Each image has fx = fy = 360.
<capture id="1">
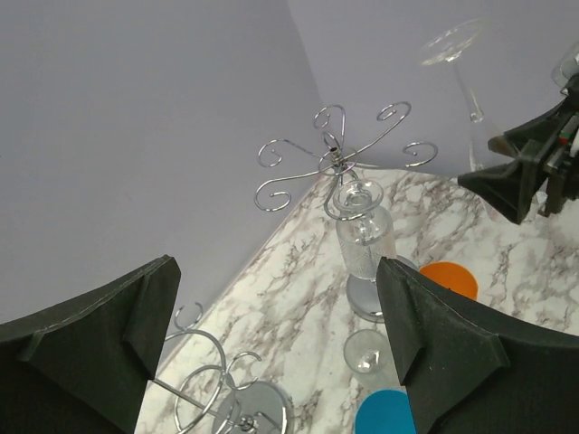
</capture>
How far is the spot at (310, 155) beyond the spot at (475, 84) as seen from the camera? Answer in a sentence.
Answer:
Measured from the camera, the spot at (310, 155) sits behind the spot at (475, 84) by 29.6 cm.
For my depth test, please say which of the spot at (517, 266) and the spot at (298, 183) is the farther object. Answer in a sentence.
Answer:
Of the pair the spot at (517, 266) and the spot at (298, 183), the one farther out is the spot at (298, 183).
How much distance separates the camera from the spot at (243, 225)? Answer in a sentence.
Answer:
In this image, the depth of the spot at (243, 225) is roughly 85.6 cm.
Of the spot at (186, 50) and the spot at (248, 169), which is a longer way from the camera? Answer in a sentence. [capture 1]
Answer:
Between the spot at (186, 50) and the spot at (248, 169), the more distant from the lens is the spot at (248, 169).
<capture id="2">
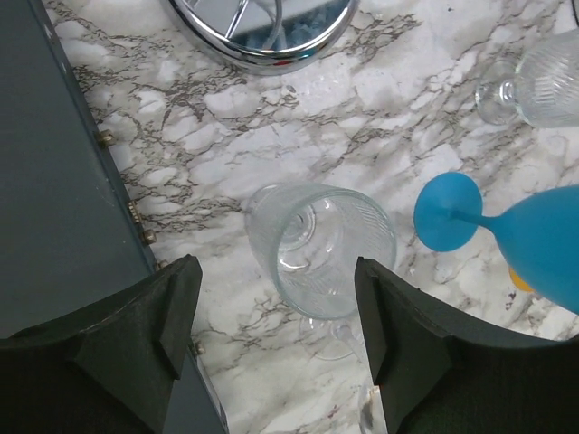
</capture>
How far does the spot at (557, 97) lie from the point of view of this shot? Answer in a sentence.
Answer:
In camera coordinates, the spot at (557, 97) has a depth of 24.1 cm.
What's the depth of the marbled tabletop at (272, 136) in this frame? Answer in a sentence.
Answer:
The marbled tabletop at (272, 136) sits 27.0 cm from the camera.
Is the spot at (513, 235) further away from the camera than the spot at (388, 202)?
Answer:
Nope
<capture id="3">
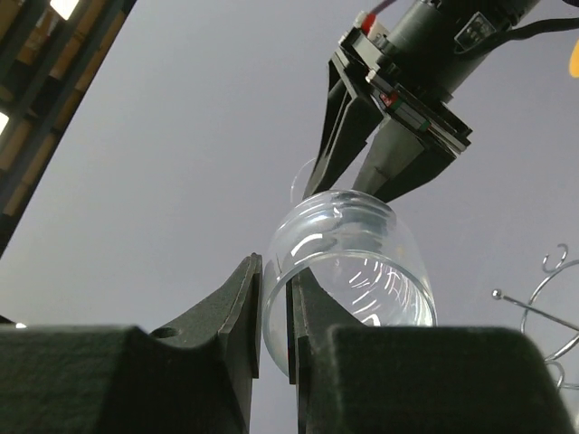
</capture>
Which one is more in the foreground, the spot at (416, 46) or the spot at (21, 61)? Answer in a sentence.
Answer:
Between the spot at (416, 46) and the spot at (21, 61), the lens is nearest to the spot at (416, 46).
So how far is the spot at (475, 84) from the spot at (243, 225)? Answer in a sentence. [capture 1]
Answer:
The segment joining the spot at (475, 84) and the spot at (243, 225) has a length of 57.4 cm.
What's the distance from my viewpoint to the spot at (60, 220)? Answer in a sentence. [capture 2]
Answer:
The spot at (60, 220) has a depth from the camera of 20.1 cm.
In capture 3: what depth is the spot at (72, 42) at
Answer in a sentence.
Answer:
From the lens, the spot at (72, 42) is about 299.6 cm away.
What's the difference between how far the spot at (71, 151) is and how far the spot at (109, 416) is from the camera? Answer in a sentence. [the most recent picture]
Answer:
The spot at (71, 151) is farther from the camera than the spot at (109, 416) by 64.6 cm.
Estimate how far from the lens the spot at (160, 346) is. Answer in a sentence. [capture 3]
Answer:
The camera is separated from the spot at (160, 346) by 4.2 cm.
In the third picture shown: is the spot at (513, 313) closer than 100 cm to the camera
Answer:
Yep
